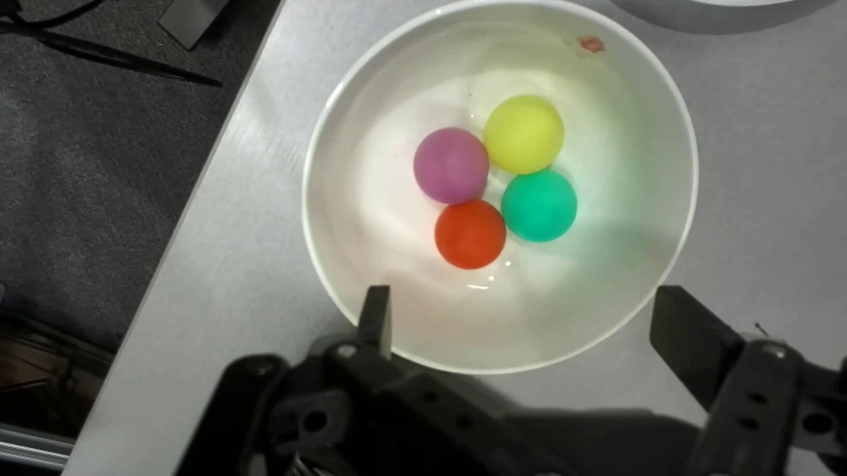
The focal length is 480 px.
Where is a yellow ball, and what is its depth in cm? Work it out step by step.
Pixel: (524, 134)
Opposite edges: (486, 148), (562, 121)
Size in pixels = sqrt((562 - 486)^2 + (148 - 121)^2) = 81 px
Physical size: about 4.2 cm
Depth = focal length * physical size / size in pixels = 480 * 4.2 / 81 = 24.9 cm
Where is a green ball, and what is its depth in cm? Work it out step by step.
Pixel: (539, 205)
Opposite edges: (502, 216), (576, 198)
Size in pixels = sqrt((576 - 502)^2 + (216 - 198)^2) = 76 px
Physical size: about 4.1 cm
Depth = focal length * physical size / size in pixels = 480 * 4.1 / 76 = 25.9 cm
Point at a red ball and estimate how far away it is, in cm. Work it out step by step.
Pixel: (470, 235)
Opposite edges: (435, 243), (505, 227)
Size in pixels = sqrt((505 - 435)^2 + (243 - 227)^2) = 72 px
Physical size: about 4.2 cm
Depth = focal length * physical size / size in pixels = 480 * 4.2 / 72 = 28.0 cm
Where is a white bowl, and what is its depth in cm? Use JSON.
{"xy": [628, 310], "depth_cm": 24.4}
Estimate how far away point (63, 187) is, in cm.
110.2
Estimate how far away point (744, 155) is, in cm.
29.0
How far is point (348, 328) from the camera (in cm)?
33.7
